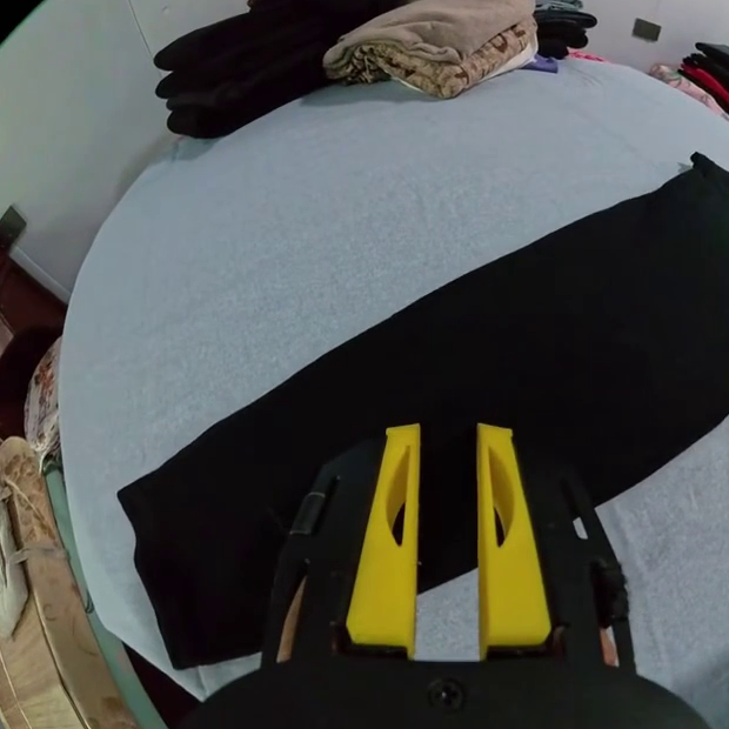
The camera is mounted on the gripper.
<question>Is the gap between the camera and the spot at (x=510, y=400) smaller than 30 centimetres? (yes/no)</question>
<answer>yes</answer>
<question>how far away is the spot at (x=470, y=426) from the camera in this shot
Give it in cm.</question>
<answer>16.4 centimetres</answer>
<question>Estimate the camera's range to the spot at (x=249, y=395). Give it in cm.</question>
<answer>23.2 centimetres</answer>
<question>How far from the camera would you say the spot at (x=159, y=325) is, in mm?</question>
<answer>307 millimetres</answer>
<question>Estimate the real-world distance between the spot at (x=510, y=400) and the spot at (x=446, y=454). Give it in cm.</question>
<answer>4.6 centimetres</answer>
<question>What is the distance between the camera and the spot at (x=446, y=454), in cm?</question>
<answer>16.2 centimetres</answer>
